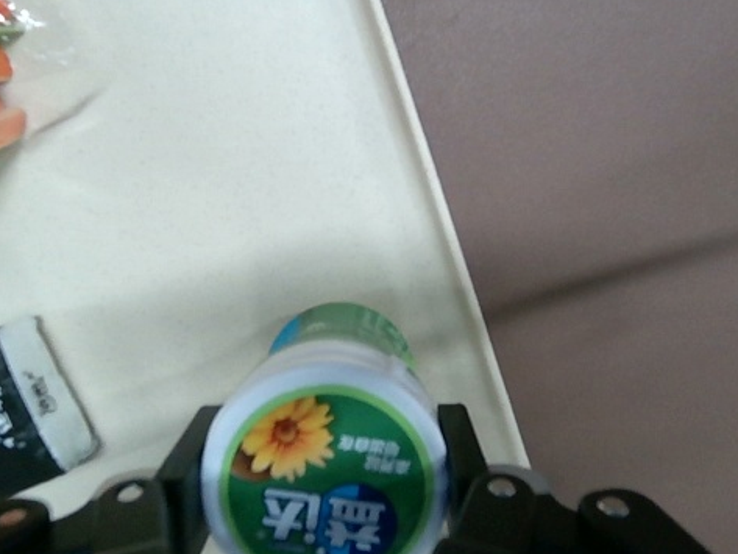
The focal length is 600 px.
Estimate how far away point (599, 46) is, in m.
0.20
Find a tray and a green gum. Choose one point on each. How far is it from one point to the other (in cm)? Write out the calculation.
Tray: at (244, 78), depth ≈ 20.7 cm
Green gum: at (320, 481), depth ≈ 12.8 cm
Difference across the image ≈ 11.0 cm
Depth difference = 20.7 − 12.8 = 7.9 cm
Straight-line distance = √(difference across the image² + depth difference²) = √(11.0² + 7.9²) = 13.5 cm
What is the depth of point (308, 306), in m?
0.21
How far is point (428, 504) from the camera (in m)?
0.13
